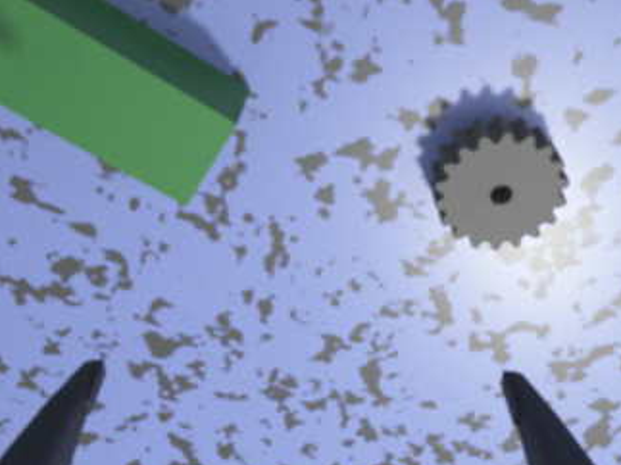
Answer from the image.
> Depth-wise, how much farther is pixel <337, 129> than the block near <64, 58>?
Compared with the block near <64, 58>, pixel <337, 129> is farther from the lens by 1.7 inches.
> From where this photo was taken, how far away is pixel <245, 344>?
Pixel <245, 344> appears at a camera distance of 12.4 inches.
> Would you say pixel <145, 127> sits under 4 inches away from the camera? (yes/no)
No.
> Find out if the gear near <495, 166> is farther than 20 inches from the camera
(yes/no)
No.
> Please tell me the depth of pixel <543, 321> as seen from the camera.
The depth of pixel <543, 321> is 11.8 inches.
